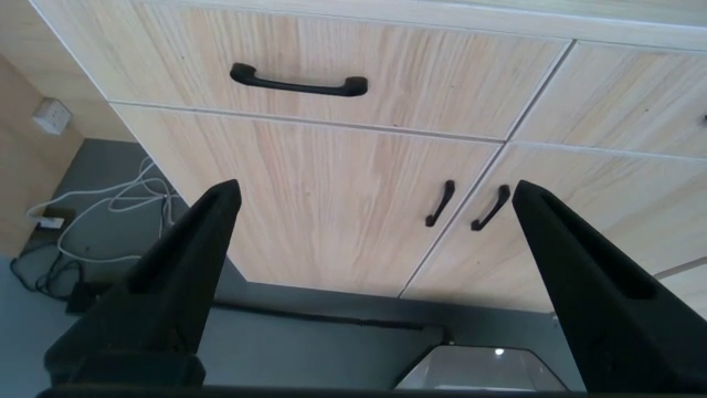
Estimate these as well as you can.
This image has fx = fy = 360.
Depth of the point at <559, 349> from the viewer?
104.1cm
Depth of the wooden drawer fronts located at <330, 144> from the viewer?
43.5cm
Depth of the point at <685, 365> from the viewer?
7.0cm
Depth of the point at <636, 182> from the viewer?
45.2cm
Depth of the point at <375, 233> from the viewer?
65.3cm
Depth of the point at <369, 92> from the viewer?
35.5cm
